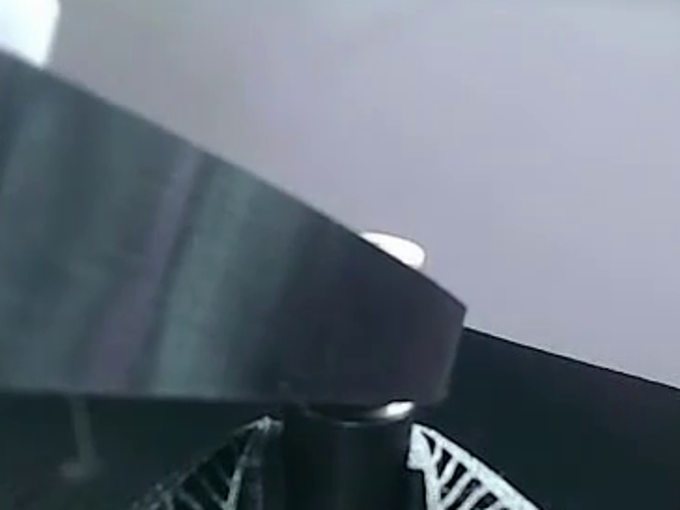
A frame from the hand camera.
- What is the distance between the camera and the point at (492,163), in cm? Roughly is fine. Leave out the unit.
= 50
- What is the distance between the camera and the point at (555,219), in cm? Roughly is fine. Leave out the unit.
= 49
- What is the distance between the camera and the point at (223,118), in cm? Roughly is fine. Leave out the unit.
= 59
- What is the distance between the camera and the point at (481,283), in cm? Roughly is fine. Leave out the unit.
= 52
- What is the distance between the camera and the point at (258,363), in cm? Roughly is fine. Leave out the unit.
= 7
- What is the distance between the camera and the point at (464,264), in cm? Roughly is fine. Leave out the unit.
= 53
